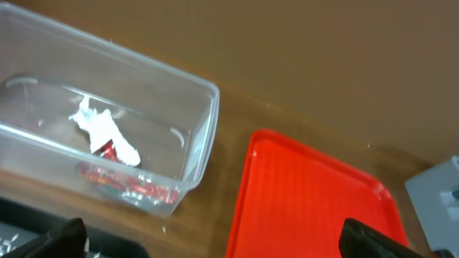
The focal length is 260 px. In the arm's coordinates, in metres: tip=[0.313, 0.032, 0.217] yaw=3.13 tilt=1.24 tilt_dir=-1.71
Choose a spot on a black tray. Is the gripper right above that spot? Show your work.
Black tray: pixel (119, 255)
Where the gripper would land: below the picture
Offset right in the picture ≈ -0.031 m
Offset up in the picture ≈ 0.056 m
Picture right, in the arm's axes = (cos(yaw), sin(yaw)) = (cos(3.13), sin(3.13)) = (-1.000, 0.012)
Picture up, in the arm's axes = (-sin(yaw), cos(yaw)) = (-0.012, -1.000)
Move = offset right × picture right + offset up × picture up = -0.031 × (-1.000, 0.012) + 0.056 × (-0.012, -1.000) = (0.030, -0.056) m
Goal = tip + move = (0.313, 0.032) + (0.030, -0.056) = (0.343, -0.024) m
Length of the move = √(0.030² + (-0.056)²) = 0.064 m
Lined up (within 0.02 m)? 0.064 ≥ 0.02, so no
